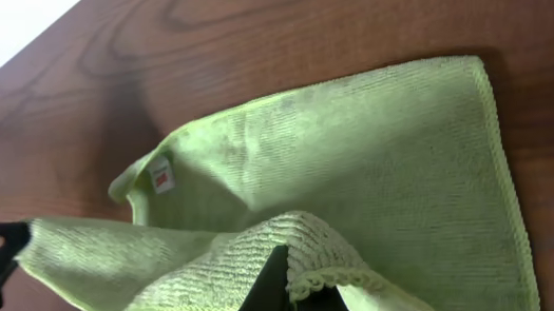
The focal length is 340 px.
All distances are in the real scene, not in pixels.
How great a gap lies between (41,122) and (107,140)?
0.706 feet

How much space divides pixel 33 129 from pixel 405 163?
22.57 inches

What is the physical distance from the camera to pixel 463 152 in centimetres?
15.5

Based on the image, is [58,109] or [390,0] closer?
[390,0]

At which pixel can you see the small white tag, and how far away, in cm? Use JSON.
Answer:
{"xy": [160, 175], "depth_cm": 29.5}

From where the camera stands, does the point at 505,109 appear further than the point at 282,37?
No

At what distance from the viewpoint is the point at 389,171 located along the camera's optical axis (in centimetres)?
17.7

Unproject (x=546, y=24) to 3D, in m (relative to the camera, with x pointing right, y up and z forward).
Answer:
(0.116, 0.056, 0.139)

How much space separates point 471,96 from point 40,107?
1.925 feet

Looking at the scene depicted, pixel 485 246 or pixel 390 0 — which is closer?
pixel 485 246

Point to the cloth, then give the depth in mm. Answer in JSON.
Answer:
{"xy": [380, 180], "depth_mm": 180}

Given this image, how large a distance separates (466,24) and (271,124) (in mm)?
121

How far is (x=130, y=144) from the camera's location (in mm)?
347

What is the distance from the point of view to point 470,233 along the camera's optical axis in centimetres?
15.1

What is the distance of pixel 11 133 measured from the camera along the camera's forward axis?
610mm

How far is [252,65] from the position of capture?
0.818 ft

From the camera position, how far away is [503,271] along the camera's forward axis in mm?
141

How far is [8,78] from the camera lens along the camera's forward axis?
2.157ft

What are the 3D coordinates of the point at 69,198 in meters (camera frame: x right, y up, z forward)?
(-0.251, -0.052, 0.426)
